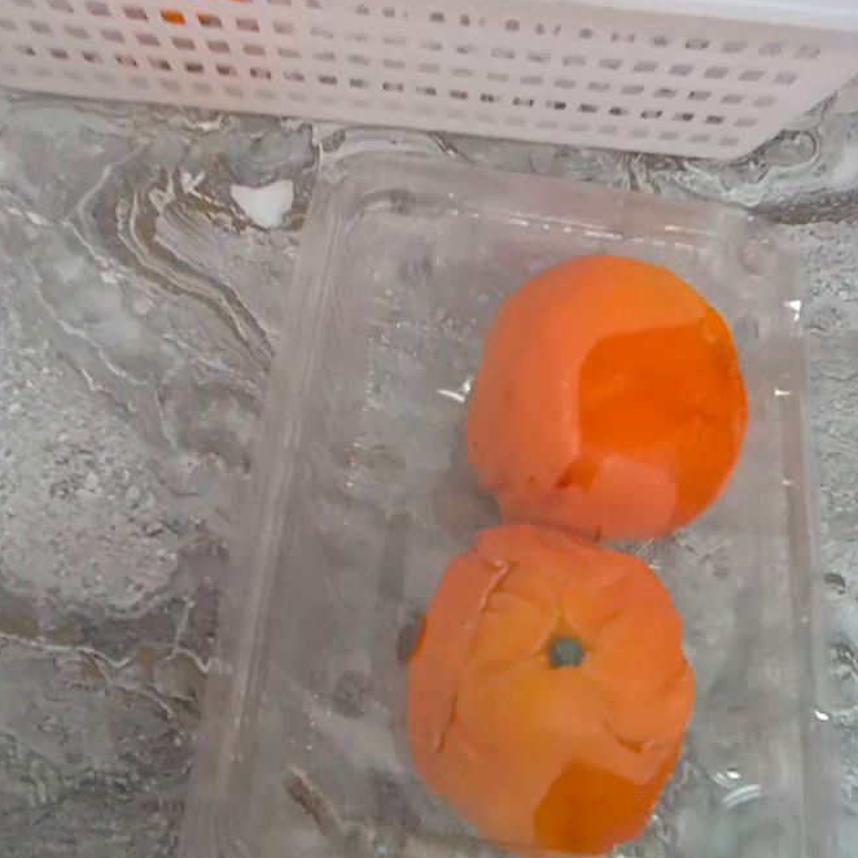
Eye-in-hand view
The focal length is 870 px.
1. In physical terms, which is narrower: the container @ <322, 846> or the bright orange @ <546, 673>?
bright orange
2. Which horizontal direction does the bright orange @ <546, 673> take toward the container @ <322, 846> in this image, right or left?
left
3. Vertical direction only, in the image: which way is the bright orange @ <546, 673> from the container @ <322, 846>, up or down?
up
